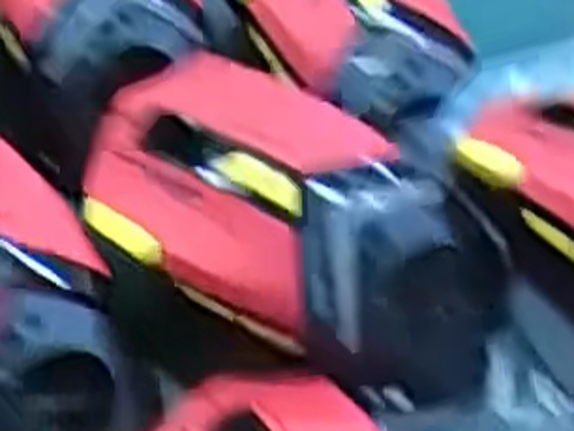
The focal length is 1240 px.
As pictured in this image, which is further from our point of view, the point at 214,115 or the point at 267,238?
the point at 214,115

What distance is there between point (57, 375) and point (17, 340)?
1.3 centimetres

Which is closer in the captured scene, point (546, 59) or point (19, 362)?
point (19, 362)

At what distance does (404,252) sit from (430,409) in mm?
45

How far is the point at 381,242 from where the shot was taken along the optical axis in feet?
1.006

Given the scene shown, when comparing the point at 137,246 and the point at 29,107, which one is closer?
the point at 137,246

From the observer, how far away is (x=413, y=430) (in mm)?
325

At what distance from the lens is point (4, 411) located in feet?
1.011

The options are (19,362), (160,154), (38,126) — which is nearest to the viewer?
(19,362)

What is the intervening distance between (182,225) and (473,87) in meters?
0.099

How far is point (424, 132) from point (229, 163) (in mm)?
64

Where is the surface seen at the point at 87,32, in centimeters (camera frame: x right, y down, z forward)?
(-5.8, -5.3, 36.2)

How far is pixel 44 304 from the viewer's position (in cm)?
30.8

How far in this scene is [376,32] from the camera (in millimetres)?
363

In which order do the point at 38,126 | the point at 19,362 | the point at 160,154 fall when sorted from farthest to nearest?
the point at 38,126 > the point at 160,154 > the point at 19,362

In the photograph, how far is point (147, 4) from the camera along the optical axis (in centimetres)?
36.9

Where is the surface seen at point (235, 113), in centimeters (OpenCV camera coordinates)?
(-1.4, -2.7, 33.2)

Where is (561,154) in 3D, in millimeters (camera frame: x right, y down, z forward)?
(69, -15, 311)

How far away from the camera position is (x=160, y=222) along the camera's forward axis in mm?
321

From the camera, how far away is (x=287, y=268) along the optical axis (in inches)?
11.93

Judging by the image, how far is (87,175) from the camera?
333 mm

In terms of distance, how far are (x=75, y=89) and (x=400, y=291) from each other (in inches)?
4.70

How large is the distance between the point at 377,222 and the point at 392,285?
0.016 m
